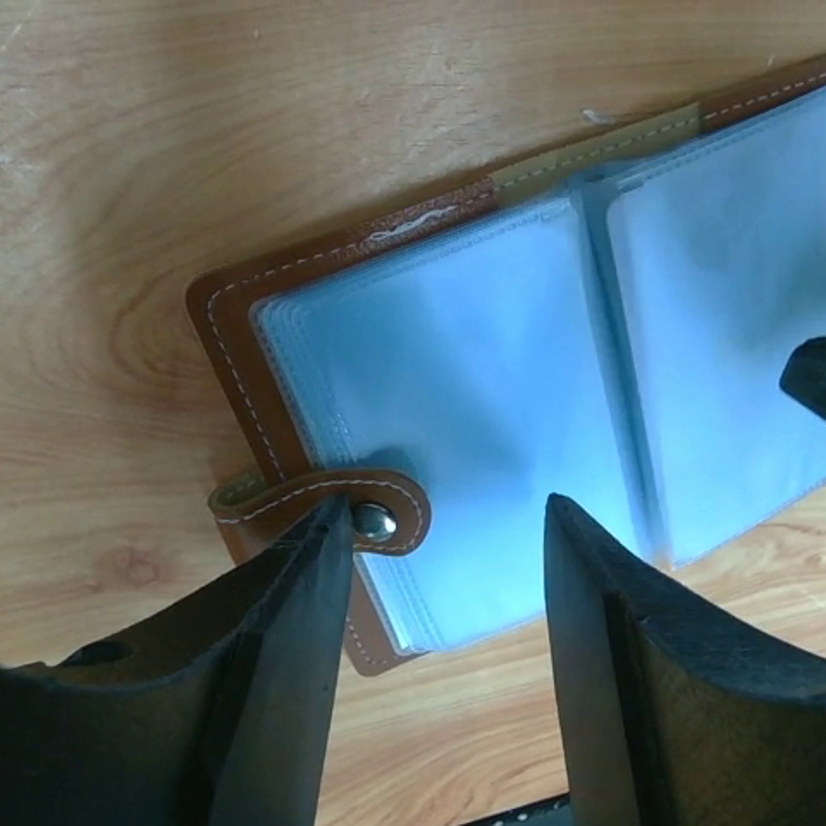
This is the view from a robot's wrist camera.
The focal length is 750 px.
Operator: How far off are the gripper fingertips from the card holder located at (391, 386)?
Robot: That's about 0.03 metres.
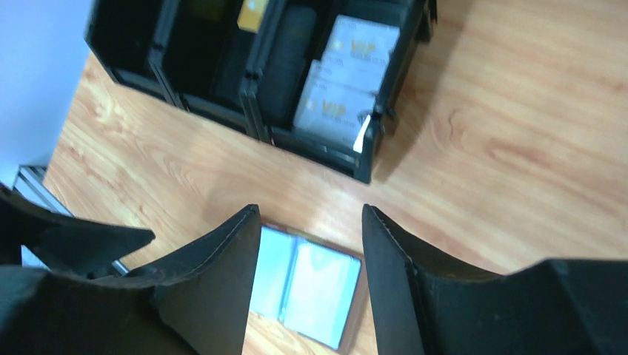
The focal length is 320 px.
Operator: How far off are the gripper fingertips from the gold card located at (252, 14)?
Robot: That's about 0.30 metres.
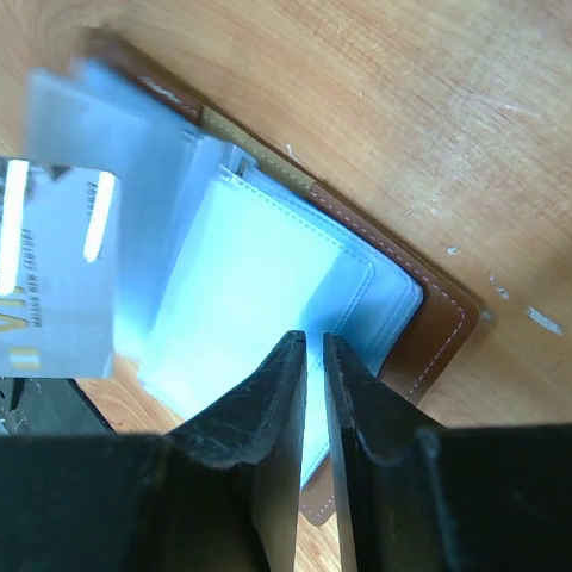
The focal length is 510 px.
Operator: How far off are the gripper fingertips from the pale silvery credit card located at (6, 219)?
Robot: That's about 0.08 metres.
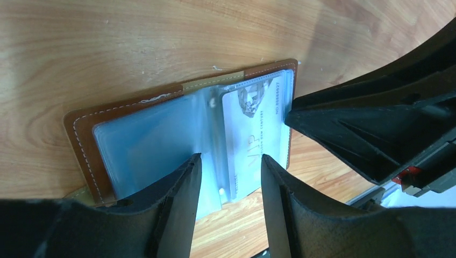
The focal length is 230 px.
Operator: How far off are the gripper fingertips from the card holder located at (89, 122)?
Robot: That's about 0.08 metres.
